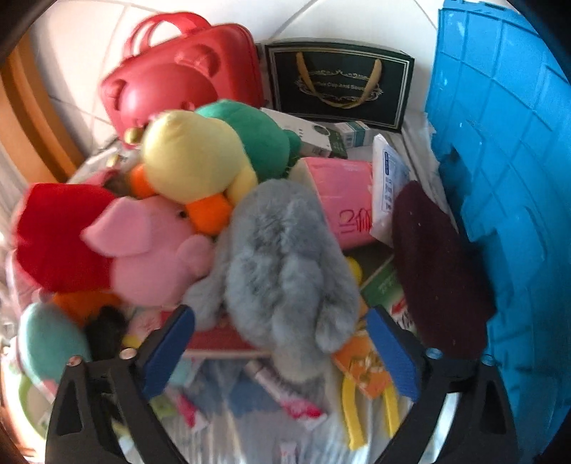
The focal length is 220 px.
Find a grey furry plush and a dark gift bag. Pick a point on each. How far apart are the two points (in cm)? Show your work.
Grey furry plush: at (282, 264), depth ~ 12.6 cm
Dark gift bag: at (339, 86), depth ~ 32.4 cm
Difference in the image plane ~ 32.3 cm
Depth difference = 32.4 - 12.6 = 19.8 cm
Straight-line distance = sqrt(difference in the image plane**2 + depth difference**2) = sqrt(32.3**2 + 19.8**2) = 37.9 cm
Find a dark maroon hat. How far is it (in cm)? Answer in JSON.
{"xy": [435, 268], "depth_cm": 15.1}
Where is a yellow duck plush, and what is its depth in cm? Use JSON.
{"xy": [189, 157], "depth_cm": 12.7}
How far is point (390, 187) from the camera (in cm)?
18.7
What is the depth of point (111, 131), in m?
0.504
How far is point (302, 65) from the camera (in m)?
0.301
